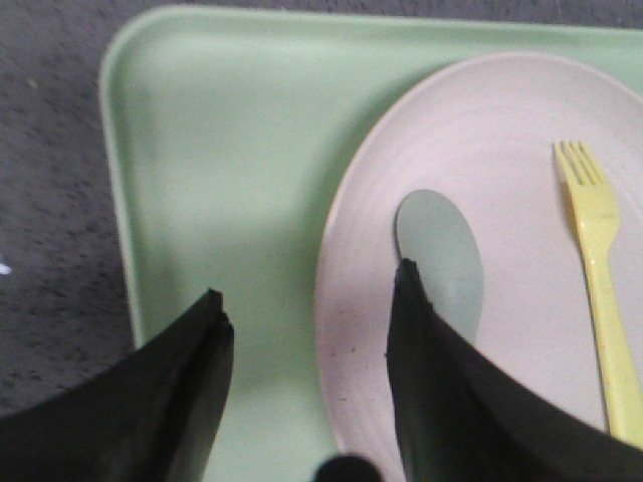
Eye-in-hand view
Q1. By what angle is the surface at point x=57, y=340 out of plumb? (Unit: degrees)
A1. 90

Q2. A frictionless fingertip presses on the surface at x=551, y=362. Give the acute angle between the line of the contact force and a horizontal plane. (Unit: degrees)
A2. 89

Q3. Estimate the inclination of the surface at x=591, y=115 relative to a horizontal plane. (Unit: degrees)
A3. 51

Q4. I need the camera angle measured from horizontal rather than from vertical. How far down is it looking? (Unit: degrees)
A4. 68

